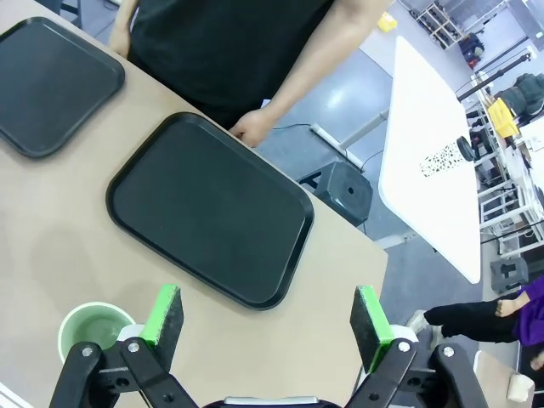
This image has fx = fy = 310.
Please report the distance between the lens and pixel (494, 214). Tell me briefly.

From where the picture was taken, pixel (494, 214) is about 243.9 cm away.

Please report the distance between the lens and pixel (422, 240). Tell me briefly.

From where the picture was taken, pixel (422, 240) is about 215.0 cm away.

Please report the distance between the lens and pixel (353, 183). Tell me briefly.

From where the picture was taken, pixel (353, 183) is about 140.0 cm away.

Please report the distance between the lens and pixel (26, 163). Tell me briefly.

From where the picture was taken, pixel (26, 163) is about 37.8 cm away.

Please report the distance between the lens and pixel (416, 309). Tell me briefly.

From where the picture was taken, pixel (416, 309) is about 187.9 cm away.

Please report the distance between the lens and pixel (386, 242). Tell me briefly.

From where the picture was taken, pixel (386, 242) is about 110.2 cm away.

